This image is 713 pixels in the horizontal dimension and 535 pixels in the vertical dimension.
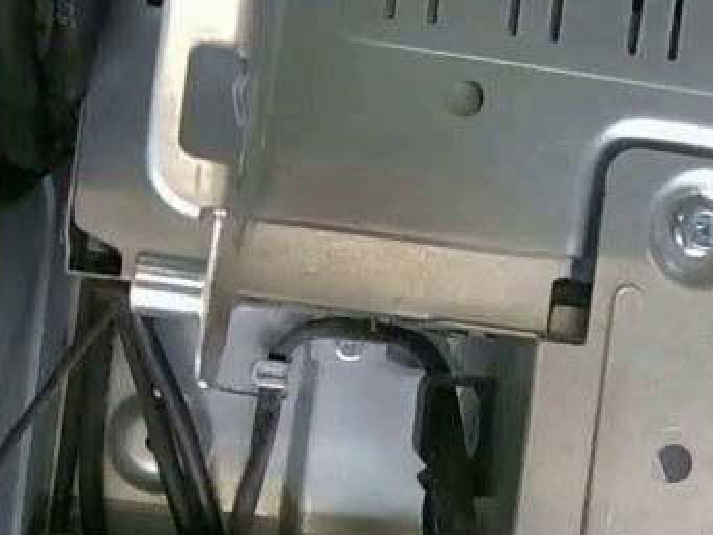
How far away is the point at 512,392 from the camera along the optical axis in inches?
5.23

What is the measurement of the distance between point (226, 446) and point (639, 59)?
0.141 m

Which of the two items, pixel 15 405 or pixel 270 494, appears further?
pixel 270 494

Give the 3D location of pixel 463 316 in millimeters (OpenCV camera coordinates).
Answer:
(16, 8, 128)

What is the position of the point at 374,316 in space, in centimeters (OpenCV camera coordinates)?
(0.3, 0.8, 12.8)

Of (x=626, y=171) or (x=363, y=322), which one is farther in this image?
(x=363, y=322)

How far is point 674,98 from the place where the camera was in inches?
5.22

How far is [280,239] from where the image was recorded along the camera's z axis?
0.126m

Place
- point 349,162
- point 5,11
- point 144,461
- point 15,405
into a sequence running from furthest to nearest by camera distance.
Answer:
point 144,461 → point 15,405 → point 349,162 → point 5,11

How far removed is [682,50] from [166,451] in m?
0.149

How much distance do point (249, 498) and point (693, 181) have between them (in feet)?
0.451

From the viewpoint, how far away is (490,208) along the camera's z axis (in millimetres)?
129

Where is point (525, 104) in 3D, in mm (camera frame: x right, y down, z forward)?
(26, -25, 130)

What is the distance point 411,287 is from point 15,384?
10.0cm

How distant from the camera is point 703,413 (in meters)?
0.129

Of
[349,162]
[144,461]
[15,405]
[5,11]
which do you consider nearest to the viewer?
[5,11]

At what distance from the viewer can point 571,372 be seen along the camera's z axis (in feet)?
0.419

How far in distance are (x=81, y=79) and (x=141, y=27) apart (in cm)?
1.9

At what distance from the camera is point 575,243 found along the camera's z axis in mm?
130

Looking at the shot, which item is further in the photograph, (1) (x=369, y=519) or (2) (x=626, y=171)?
(1) (x=369, y=519)

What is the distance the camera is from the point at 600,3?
0.132m

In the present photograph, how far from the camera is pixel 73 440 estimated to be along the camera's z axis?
0.693 ft
